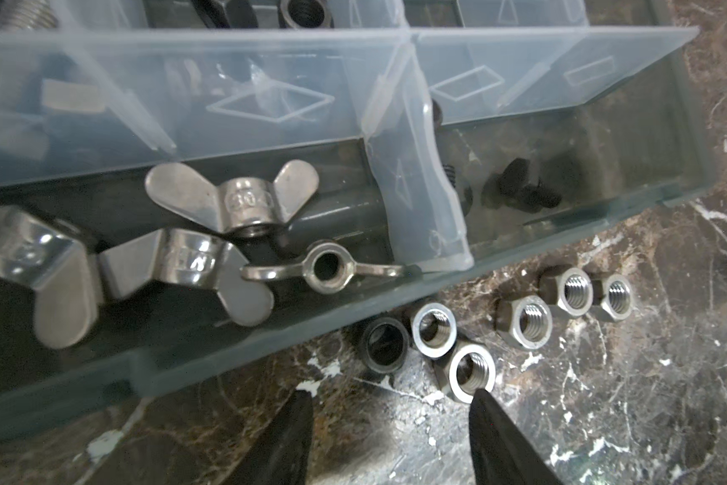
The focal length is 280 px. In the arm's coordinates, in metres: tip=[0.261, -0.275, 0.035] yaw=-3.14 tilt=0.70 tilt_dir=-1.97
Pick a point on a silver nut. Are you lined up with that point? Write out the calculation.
Silver nut: pixel (514, 315)
Where the gripper would land if lowered vertically: (366, 385)
Error right in the image ≈ 0.067 m
Error up in the image ≈ 0.026 m
Image right, in the arm's axes = (cos(yaw), sin(yaw)) = (cos(-3.14), sin(-3.14)) = (-1.000, -0.002)
Image up, in the arm's axes = (-sin(yaw), cos(yaw)) = (0.002, -1.000)
Move = error right × image right + error up × image up = 0.067 × (-1.000, -0.002) + 0.026 × (0.002, -1.000) = (-0.067, -0.026) m
Goal = tip + move = (0.261, -0.275) + (-0.067, -0.026) = (0.194, -0.301) m
Distance to move = √((-0.067)² + (-0.026)²) = 0.072 m
Lined up (within 0.02 m)? 0.072 ≥ 0.02, so no
